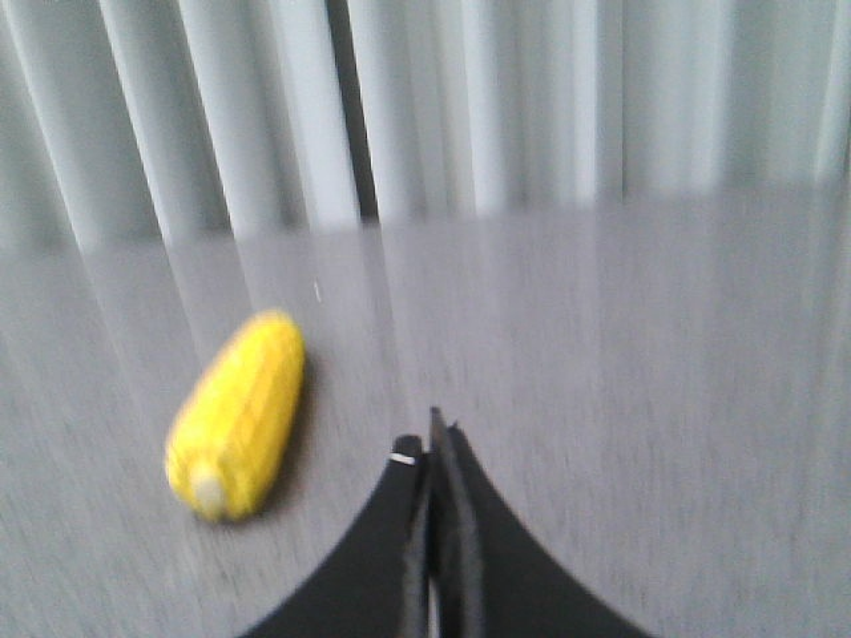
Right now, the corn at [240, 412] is 8.7 in from the gripper tips.
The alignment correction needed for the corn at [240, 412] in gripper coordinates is 3.6 in left and 3.6 in down.
